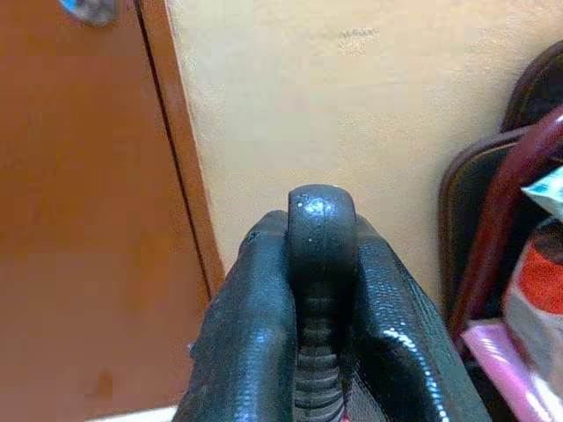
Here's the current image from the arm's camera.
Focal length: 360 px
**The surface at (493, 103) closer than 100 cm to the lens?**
yes

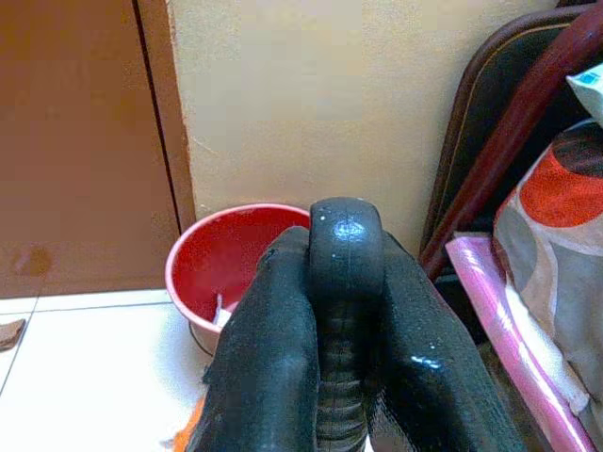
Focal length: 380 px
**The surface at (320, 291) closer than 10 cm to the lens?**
yes

